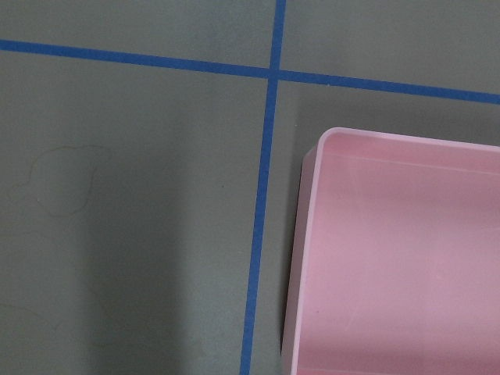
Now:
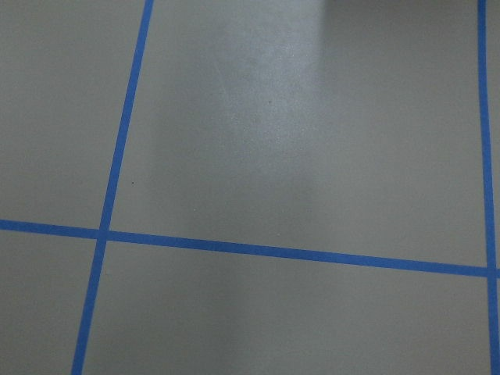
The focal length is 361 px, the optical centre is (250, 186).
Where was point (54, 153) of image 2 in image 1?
out of view
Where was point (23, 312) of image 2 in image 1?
out of view
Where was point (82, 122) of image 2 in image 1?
out of view
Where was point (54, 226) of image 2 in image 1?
out of view
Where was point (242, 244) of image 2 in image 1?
[12, 42]
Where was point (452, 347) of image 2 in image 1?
[224, 144]
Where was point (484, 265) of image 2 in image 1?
[266, 66]
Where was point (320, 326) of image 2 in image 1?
[93, 123]
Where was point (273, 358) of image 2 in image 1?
[45, 152]
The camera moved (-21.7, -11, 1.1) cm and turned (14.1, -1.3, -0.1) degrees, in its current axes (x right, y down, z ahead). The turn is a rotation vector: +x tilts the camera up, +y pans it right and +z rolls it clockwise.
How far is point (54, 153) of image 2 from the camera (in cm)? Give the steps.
In image 1: out of view, so can't triangulate
Depth by eye ≈ 38.4 cm
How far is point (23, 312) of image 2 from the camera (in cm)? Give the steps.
In image 1: out of view, so can't triangulate
Depth by eye ≈ 35.0 cm
